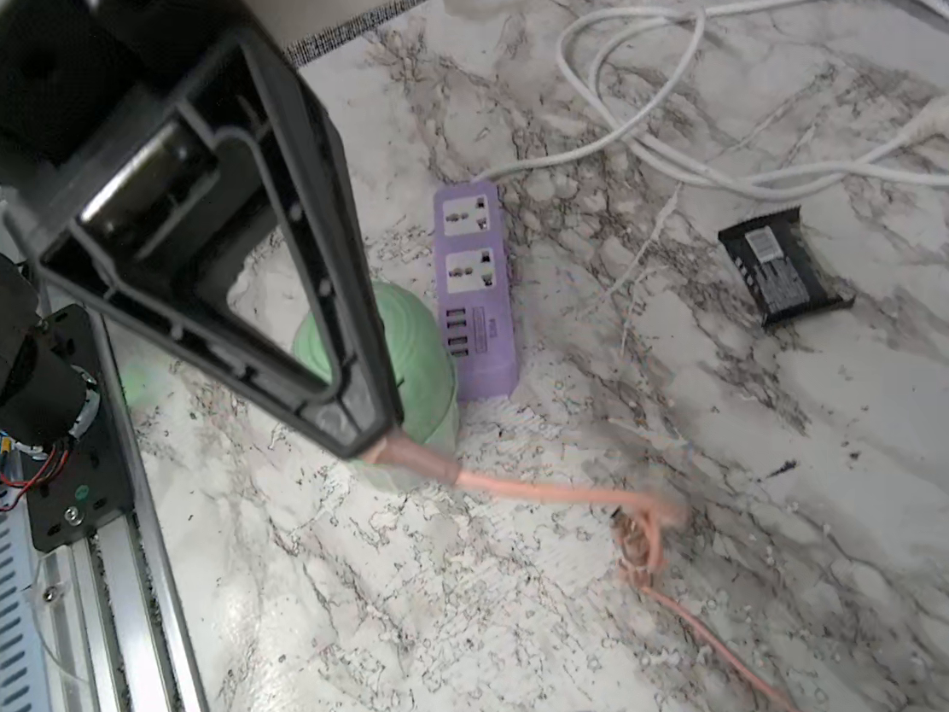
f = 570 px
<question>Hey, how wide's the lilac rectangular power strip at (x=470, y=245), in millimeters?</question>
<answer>~50mm</answer>
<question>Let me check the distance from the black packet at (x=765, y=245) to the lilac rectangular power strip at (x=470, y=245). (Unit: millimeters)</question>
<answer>~201mm</answer>
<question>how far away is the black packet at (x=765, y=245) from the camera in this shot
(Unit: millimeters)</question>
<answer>~387mm</answer>
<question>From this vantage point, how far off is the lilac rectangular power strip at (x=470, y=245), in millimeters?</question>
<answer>~420mm</answer>
